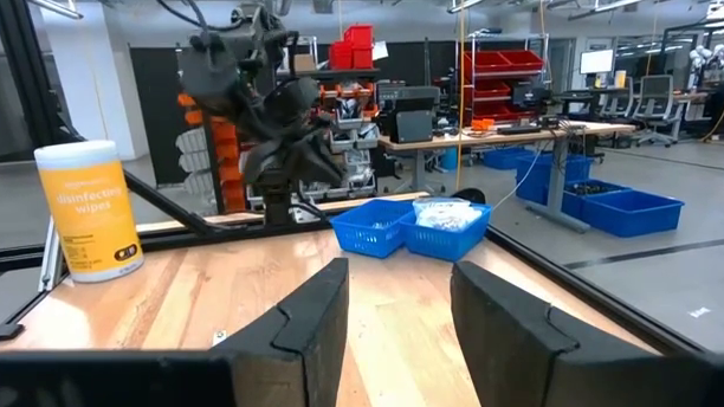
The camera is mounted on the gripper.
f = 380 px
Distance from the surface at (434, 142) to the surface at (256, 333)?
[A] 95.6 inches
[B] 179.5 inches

[A]

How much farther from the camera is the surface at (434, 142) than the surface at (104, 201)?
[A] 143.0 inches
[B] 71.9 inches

[B]

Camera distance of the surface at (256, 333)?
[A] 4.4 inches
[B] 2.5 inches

[B]

